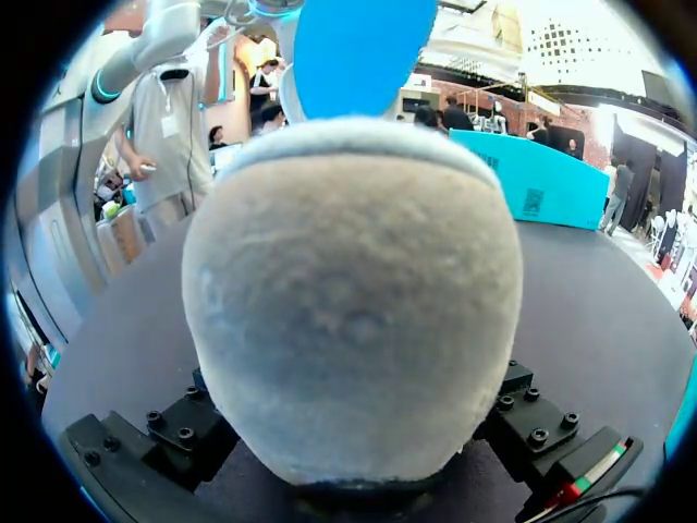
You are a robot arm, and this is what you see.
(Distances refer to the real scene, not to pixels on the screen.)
(1) Can you measure point (x=487, y=107) to point (x=293, y=235)?
Solution: 666.1 cm
(2) Can you measure point (x=285, y=348) to point (x=327, y=275)?
Solution: 1.6 cm
(3) Can you measure point (x=552, y=293) to point (x=210, y=246)?
Solution: 25.7 cm
(4) From this vantage point, how far off is point (x=210, y=246)?
Solution: 3.9 cm
(5) Please tell me the depth of point (x=487, y=107) as seen from the camera.
Solution: 418.1 cm
